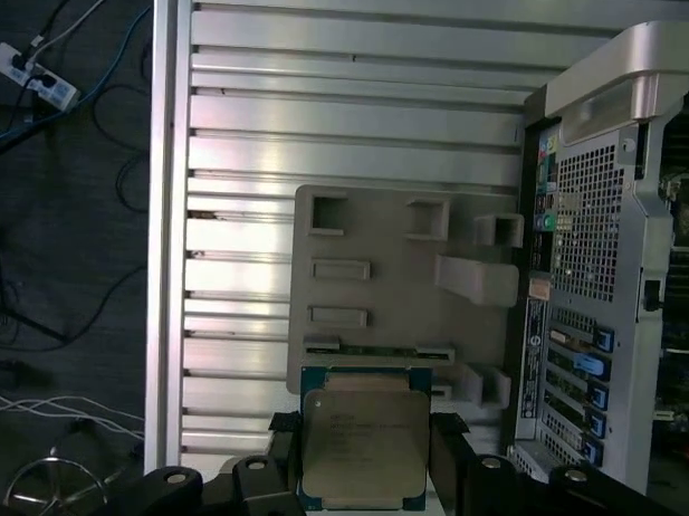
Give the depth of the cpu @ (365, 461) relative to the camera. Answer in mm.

about 143 millimeters

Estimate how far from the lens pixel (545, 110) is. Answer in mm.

about 380 millimeters

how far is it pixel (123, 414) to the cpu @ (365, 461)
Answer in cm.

about 133 centimeters

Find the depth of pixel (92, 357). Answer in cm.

about 124 centimeters

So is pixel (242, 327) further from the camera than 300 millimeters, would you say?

yes

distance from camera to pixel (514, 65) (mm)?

about 431 millimeters

